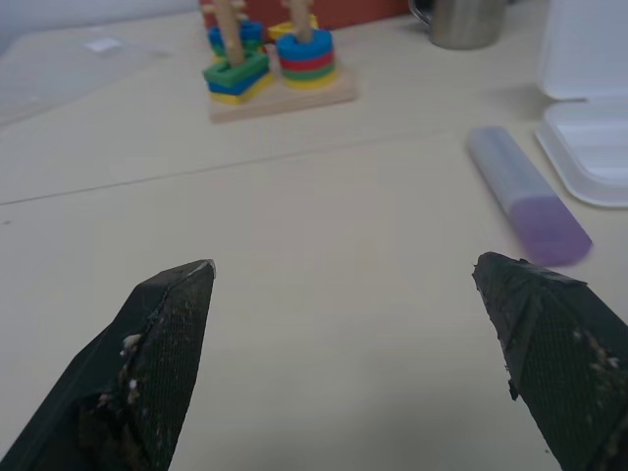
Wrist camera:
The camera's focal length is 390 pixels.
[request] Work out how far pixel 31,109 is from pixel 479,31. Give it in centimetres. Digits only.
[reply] 47.5
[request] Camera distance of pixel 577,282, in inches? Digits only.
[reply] 3.0
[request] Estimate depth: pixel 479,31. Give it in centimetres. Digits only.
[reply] 40.2
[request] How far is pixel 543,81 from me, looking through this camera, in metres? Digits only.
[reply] 0.278
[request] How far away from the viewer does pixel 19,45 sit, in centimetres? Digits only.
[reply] 54.1
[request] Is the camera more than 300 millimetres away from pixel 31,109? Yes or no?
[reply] Yes.
